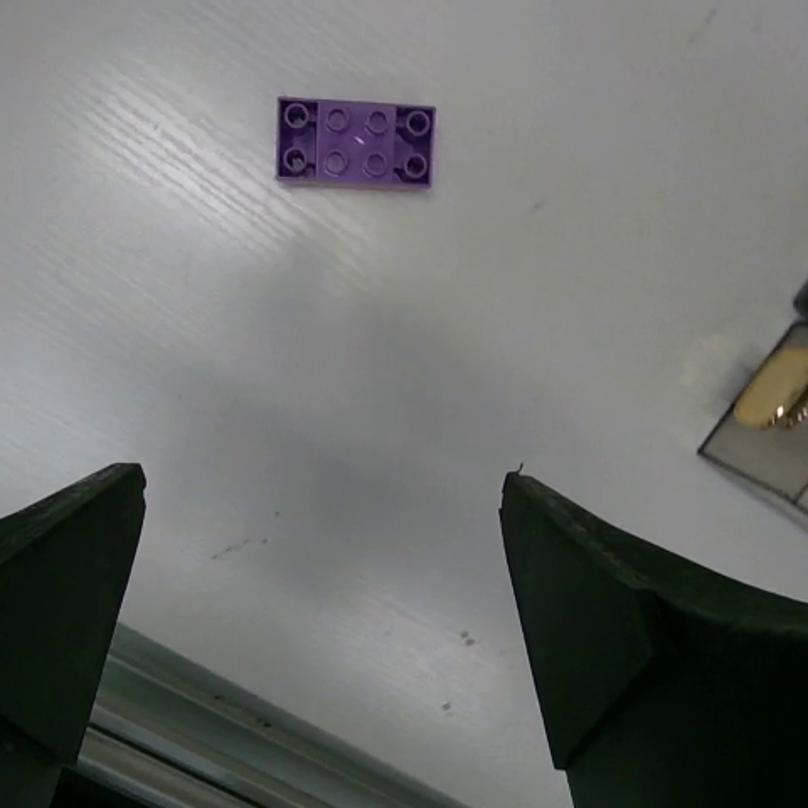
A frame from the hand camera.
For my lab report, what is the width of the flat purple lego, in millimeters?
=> Roughly 32 mm.
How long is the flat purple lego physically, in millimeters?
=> Roughly 63 mm.
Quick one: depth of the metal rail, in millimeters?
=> Roughly 347 mm.
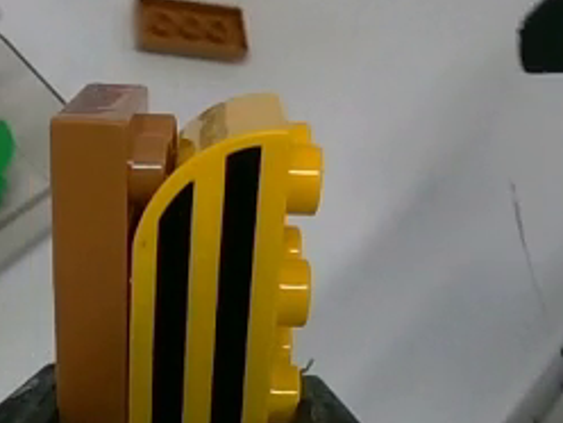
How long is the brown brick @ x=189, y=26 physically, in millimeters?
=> Roughly 65 mm.
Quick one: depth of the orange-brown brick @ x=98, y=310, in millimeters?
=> Roughly 118 mm.
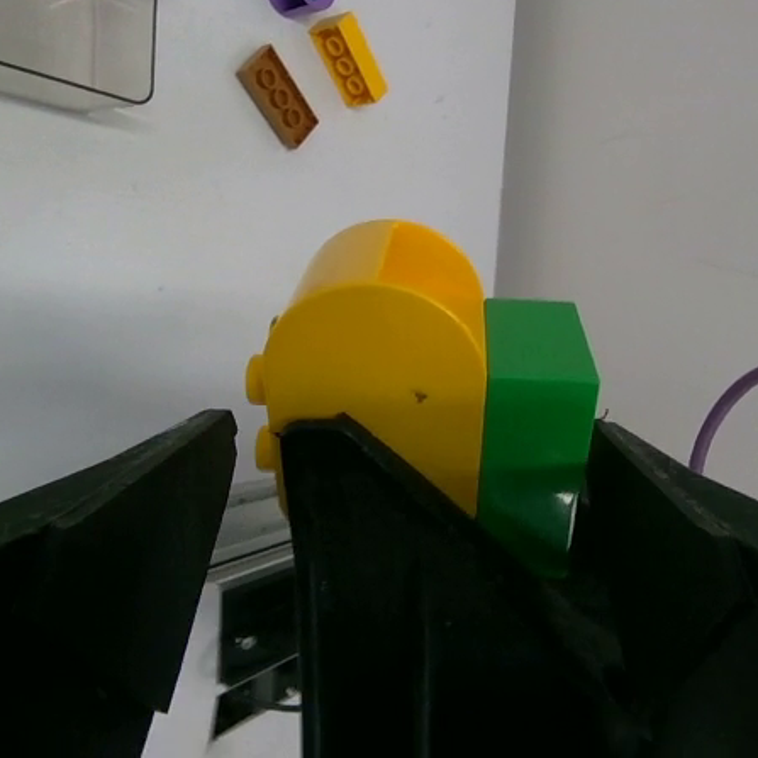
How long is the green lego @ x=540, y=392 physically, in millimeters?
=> Roughly 52 mm.
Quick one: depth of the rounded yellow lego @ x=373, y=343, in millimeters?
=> Roughly 109 mm.
